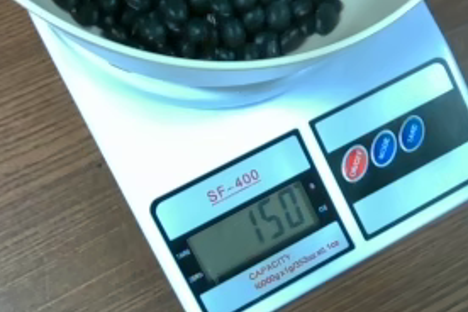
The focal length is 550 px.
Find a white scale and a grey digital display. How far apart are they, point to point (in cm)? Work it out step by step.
White scale: pixel (277, 187), depth ≈ 22.5 cm
Grey digital display: pixel (277, 221), depth ≈ 22.5 cm
Gap across the image ≈ 1.4 cm
Depth gap = 22.5 - 22.5 = 0.0 cm
Total distance = sqrt(gap across the image^2 + depth gap^2) = sqrt(1.4^2 + 0.0^2) = 1.4 cm
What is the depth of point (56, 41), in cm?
21.4
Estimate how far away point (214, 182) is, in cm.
22.0
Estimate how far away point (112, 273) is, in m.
0.232
